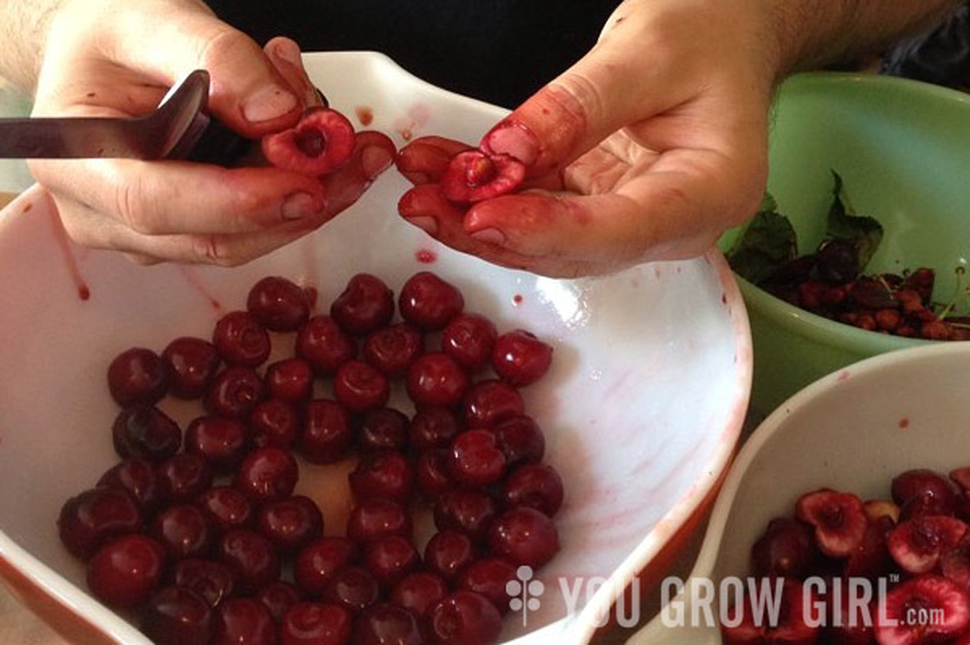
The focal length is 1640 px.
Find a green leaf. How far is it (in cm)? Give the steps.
Position in the image: (852, 225)
Opposite edges: (833, 170), (872, 257)
Size in pixels = √((872 − 833)² + (257 − 170)²) = 95 px
Actual size ≈ 3.7 cm
Depth = focal length × actual size ÷ size in pixels = 1640 × 3.7 ÷ 95 = 63.9 cm
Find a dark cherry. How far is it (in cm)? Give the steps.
Position in the image: (97, 519)
Opposite edges: (60, 535), (136, 503)
Size in pixels = √((136 − 60)² + (535 − 503)²) = 82 px
Actual size ≈ 2.4 cm
Depth = focal length × actual size ÷ size in pixels = 1640 × 2.4 ÷ 82 = 48.0 cm
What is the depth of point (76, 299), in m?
0.506
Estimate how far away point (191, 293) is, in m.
0.543
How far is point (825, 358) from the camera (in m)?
0.525
